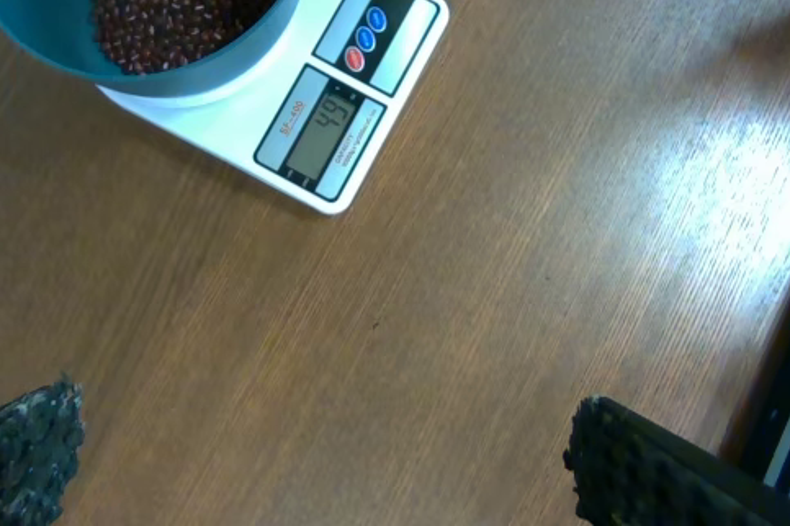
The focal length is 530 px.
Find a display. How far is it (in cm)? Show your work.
Position in the image: (331, 118)
Edge pixels: (299, 171), (342, 98)
Size in pixels = sqrt((342 - 299)^2 + (171 - 98)^2) = 85 px
Physical size ≈ 5.1 cm
Depth = focal length * physical size / size in pixels = 530 * 5.1 / 85 = 31.8 cm
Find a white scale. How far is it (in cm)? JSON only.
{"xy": [295, 123], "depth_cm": 31.5}
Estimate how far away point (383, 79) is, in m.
0.322
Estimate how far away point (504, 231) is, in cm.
31.9
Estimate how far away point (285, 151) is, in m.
0.313
